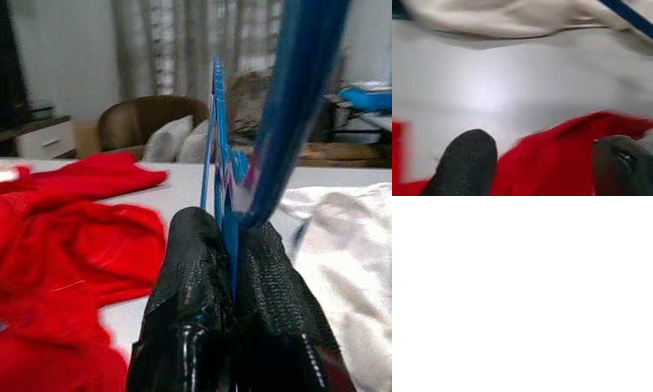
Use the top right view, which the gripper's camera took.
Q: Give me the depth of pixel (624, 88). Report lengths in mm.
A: 292
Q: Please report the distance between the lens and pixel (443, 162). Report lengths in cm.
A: 7.9
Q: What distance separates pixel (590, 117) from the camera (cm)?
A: 22.9
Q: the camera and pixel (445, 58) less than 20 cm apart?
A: no
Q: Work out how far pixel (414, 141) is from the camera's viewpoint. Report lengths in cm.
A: 25.4
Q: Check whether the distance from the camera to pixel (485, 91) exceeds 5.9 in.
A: yes
